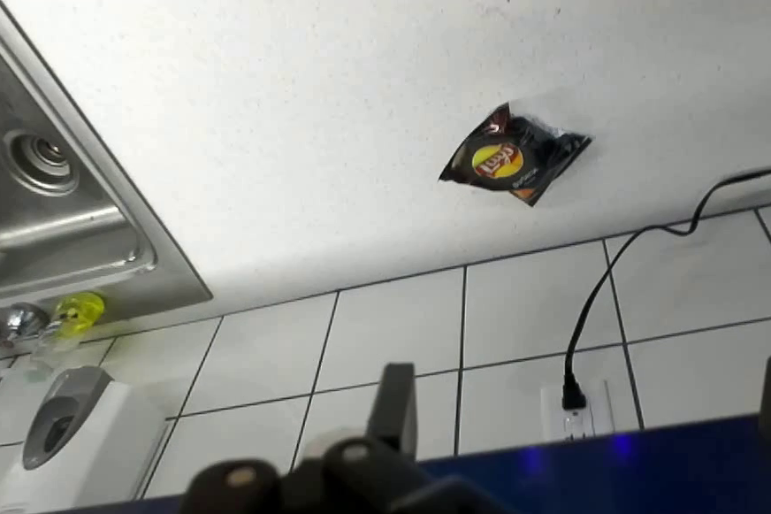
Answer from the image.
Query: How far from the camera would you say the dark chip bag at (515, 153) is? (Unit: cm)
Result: About 76.3 centimetres
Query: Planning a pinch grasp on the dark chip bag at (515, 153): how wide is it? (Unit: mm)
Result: About 94 millimetres
